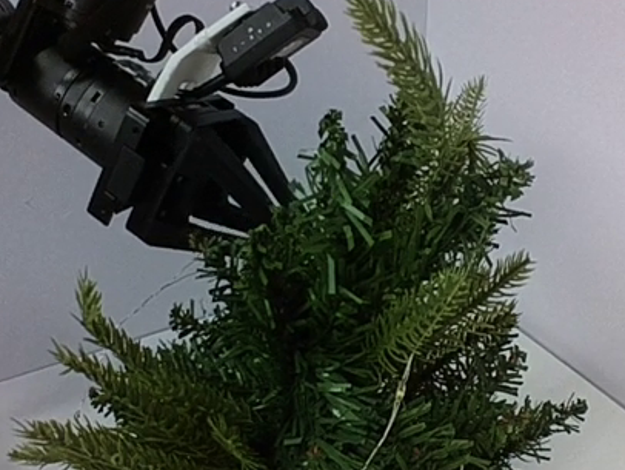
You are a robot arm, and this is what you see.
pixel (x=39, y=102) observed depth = 28cm
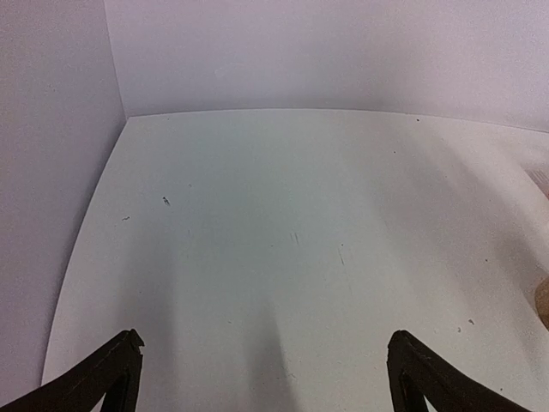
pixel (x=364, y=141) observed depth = 39cm
